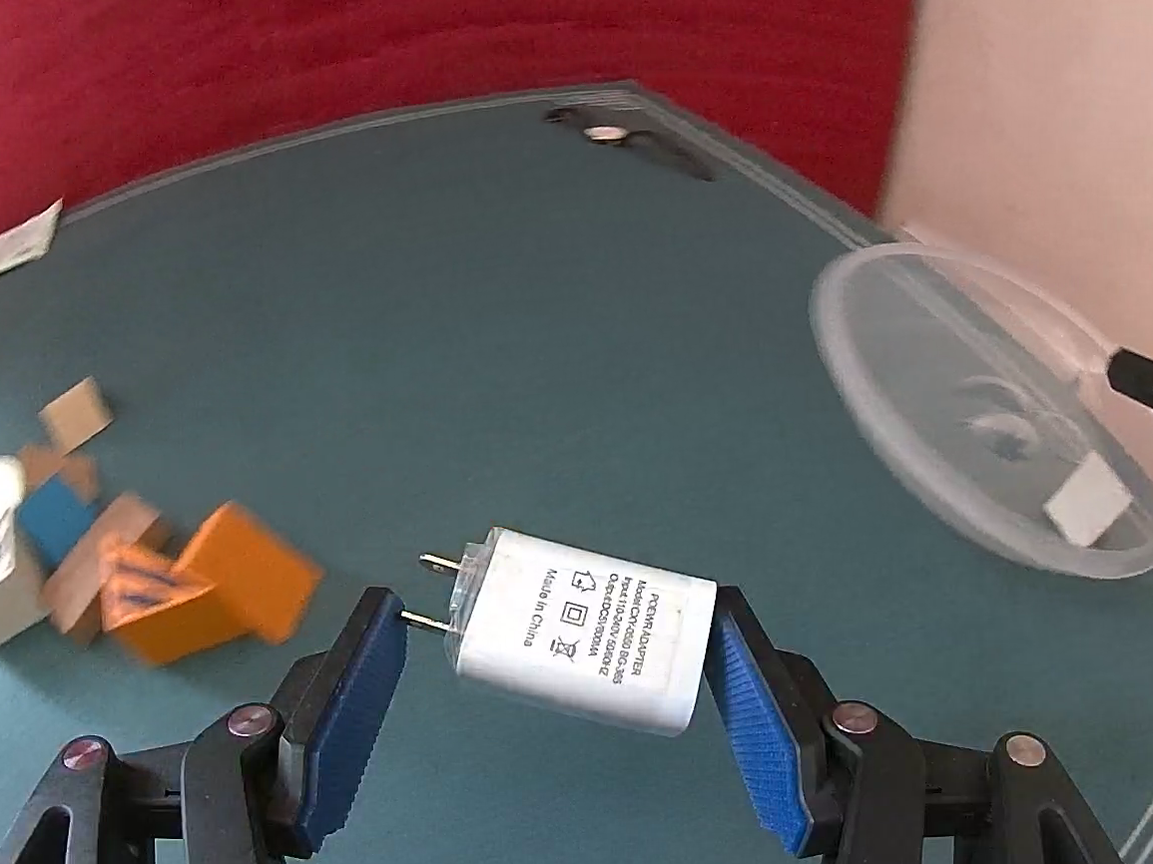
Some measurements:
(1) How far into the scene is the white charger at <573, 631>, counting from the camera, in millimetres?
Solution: From where the picture was taken, the white charger at <573, 631> is about 101 mm away.
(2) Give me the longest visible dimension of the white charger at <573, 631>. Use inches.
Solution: The actual length of the white charger at <573, 631> is close to 1.8 in.
